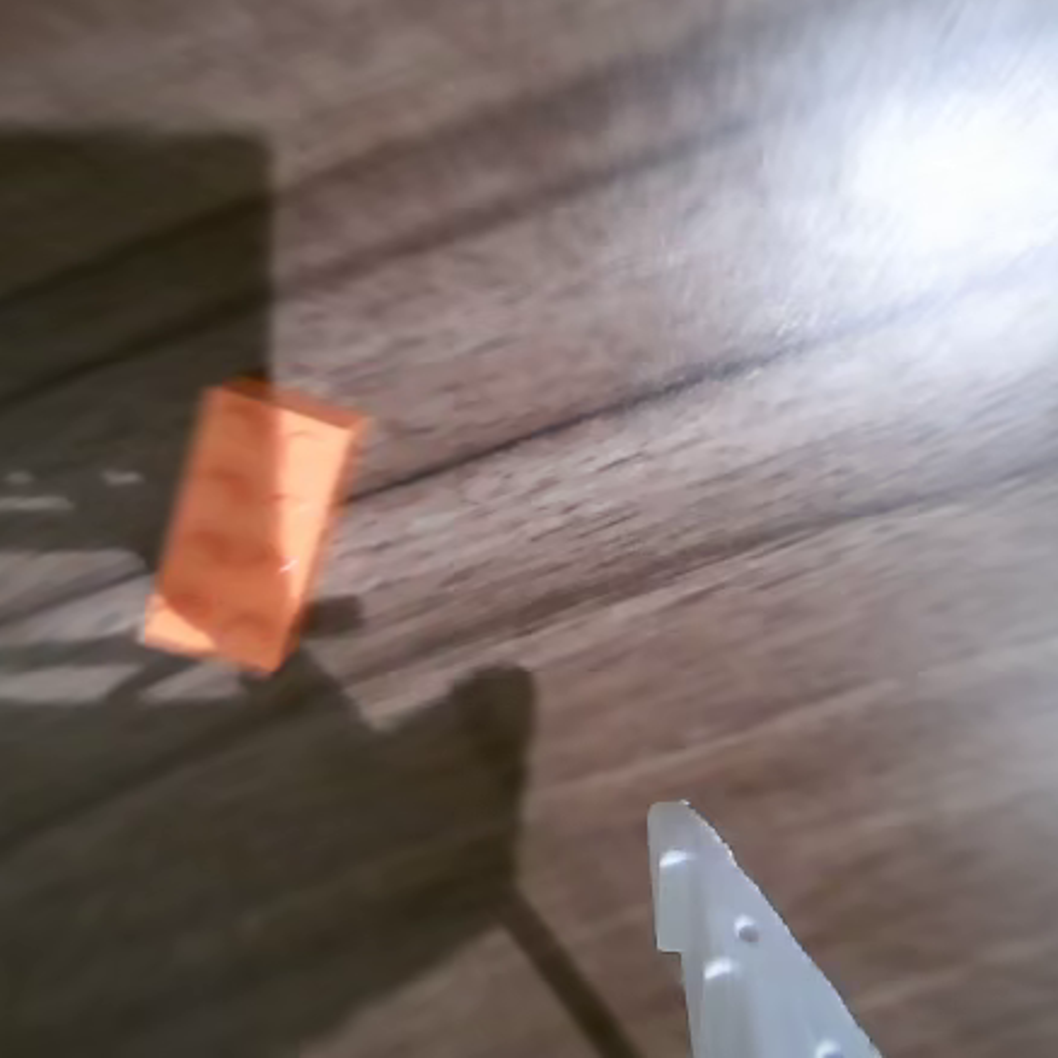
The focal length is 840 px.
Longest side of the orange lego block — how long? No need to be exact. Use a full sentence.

In the real world, the longest dimension of the orange lego block is about 34 millimeters.

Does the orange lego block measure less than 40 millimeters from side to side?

Yep

